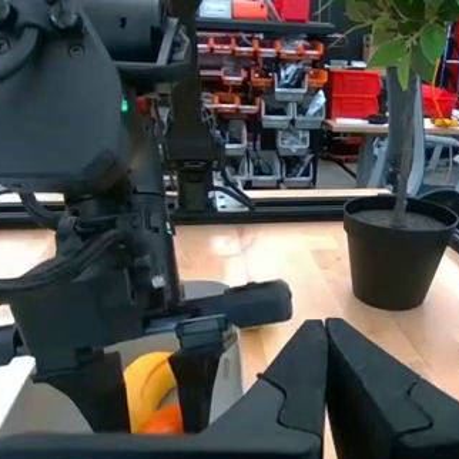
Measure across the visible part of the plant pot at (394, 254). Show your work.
Physical size: about 9.3 cm
Opposite edges: (348, 247), (440, 259)
Apparent size = sqrt((440 - 348)^2 + (259 - 247)^2) = 93 px
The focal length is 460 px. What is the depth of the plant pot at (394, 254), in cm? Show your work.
Depth = focal length * physical size / apparent size = 460 * 9.3 / 93 = 46.0 cm
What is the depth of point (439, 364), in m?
0.405
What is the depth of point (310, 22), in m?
2.243
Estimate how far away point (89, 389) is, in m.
0.249
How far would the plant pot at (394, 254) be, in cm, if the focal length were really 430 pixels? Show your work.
Depth = focal length * physical size / apparent size = 430 * 9.3 / 93 = 43.0 cm
